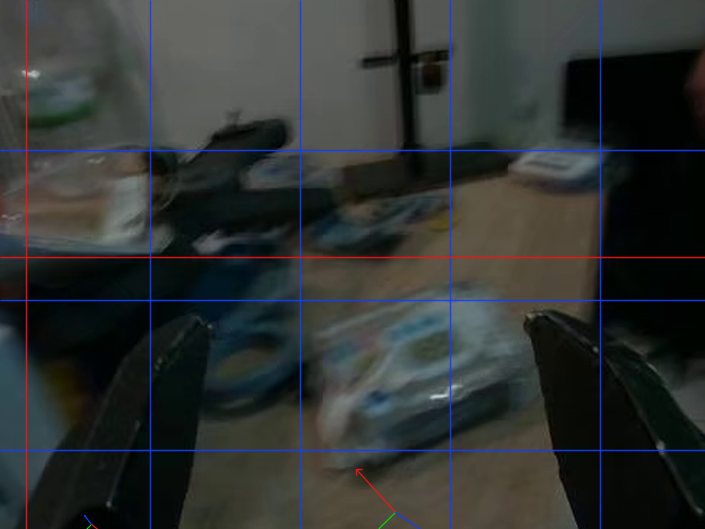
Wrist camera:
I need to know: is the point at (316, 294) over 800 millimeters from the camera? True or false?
False.
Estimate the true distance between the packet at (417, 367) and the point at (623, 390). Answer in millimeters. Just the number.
205
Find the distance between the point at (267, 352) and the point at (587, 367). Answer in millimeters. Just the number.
258
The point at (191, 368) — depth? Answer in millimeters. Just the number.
94
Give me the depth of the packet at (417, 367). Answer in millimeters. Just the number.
283
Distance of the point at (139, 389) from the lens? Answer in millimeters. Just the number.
77
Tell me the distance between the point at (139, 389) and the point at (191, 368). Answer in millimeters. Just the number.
16
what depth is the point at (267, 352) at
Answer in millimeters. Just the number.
331
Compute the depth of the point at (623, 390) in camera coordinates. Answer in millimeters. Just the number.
80
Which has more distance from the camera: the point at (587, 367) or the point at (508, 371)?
point at (508, 371)
